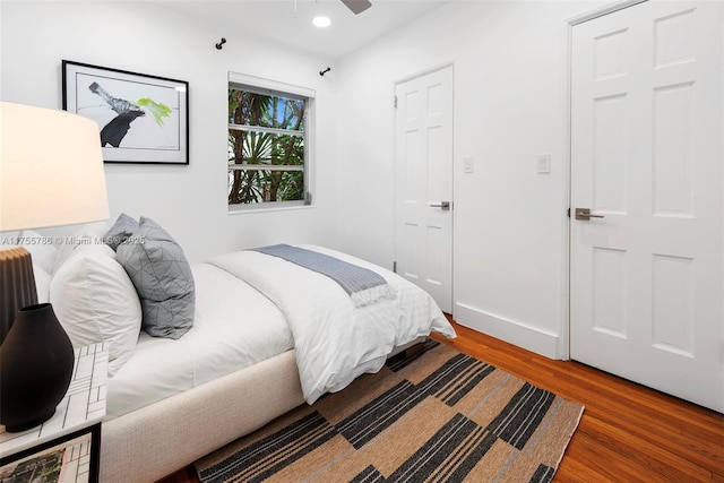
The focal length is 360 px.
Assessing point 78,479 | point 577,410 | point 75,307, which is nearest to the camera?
point 78,479

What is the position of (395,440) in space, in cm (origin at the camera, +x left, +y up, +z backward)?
(-15, -89, -160)

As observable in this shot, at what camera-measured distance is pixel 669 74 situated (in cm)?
181

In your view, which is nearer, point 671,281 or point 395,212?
point 671,281

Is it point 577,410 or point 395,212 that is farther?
point 395,212

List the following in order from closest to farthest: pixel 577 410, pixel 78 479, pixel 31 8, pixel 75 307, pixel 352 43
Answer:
1. pixel 78 479
2. pixel 75 307
3. pixel 577 410
4. pixel 31 8
5. pixel 352 43

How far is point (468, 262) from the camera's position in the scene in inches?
112

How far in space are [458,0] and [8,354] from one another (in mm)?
3265

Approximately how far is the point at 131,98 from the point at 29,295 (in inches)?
93.9

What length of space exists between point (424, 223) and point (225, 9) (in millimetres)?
2427

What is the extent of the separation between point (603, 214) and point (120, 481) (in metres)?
2.59

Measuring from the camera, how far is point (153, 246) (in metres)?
1.47

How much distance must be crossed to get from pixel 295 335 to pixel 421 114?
2.30 meters

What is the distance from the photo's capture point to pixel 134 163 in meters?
2.80

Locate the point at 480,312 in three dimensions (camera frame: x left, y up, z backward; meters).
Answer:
(-0.92, -0.55, -2.78)

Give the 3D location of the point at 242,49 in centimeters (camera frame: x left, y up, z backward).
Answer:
(111, 178, -332)

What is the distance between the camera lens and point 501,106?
254 cm

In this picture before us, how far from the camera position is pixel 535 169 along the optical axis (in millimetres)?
2371

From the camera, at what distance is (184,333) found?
1.52 metres

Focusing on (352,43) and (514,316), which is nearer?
(514,316)

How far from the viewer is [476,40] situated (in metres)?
2.67

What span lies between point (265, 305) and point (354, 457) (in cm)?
81

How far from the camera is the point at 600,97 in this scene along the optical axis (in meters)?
2.06
